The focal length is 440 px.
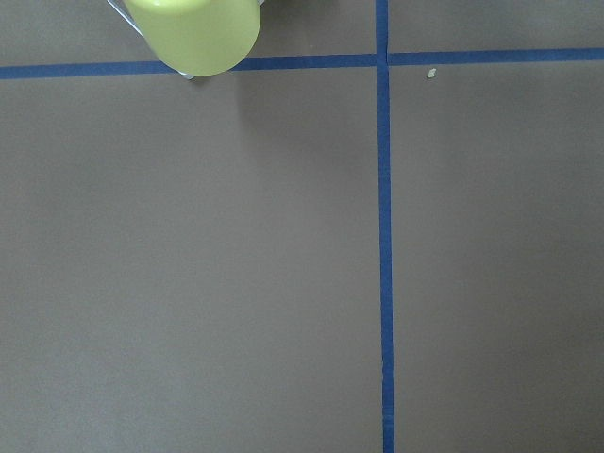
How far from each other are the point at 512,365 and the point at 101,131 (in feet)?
1.309

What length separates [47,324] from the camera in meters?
0.374

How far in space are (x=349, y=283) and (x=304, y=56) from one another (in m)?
0.190

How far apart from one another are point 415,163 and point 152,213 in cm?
22.2

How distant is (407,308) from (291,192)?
0.139 m

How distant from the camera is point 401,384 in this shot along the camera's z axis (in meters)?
0.379

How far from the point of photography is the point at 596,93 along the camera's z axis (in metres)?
0.357

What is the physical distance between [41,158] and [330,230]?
24.7 cm

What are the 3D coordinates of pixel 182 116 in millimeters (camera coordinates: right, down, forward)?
(-98, -92, 358)

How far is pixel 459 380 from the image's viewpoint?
37.9 centimetres

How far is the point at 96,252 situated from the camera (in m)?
0.369

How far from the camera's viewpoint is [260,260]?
14.54 inches

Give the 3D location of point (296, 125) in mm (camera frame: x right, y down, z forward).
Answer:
(-5, -84, 359)

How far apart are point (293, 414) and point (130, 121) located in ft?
0.930

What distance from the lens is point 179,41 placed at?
23.7 cm

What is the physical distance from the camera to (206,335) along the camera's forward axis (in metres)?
0.375

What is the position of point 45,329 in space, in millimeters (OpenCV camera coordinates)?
(-220, 86, 375)

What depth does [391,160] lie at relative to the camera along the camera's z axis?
0.362 m
